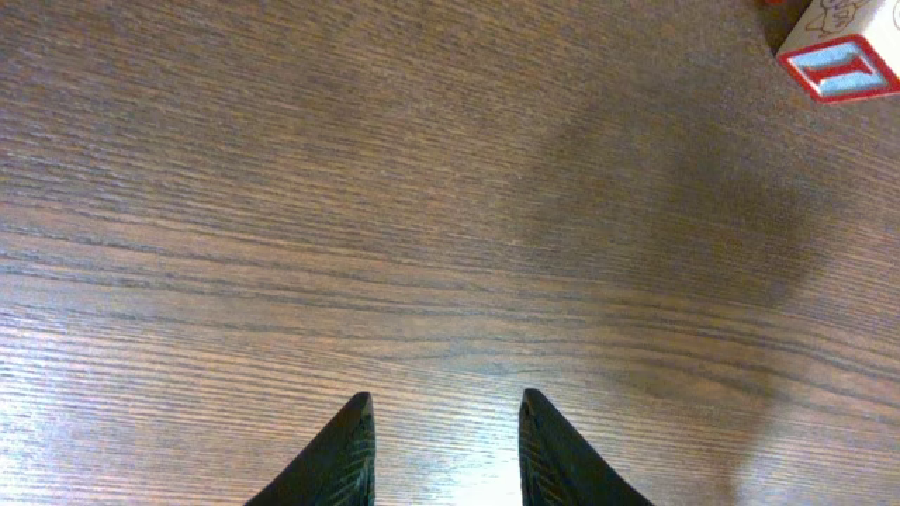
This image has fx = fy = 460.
<question>do i go right to grab the red-bordered block?
Options: No | Yes</question>
<answer>Yes</answer>
<question>Moving forward 2.3 inches along where it's aimed, does the hand stay short of the red-bordered block?
Options: Yes | No</question>
<answer>Yes</answer>
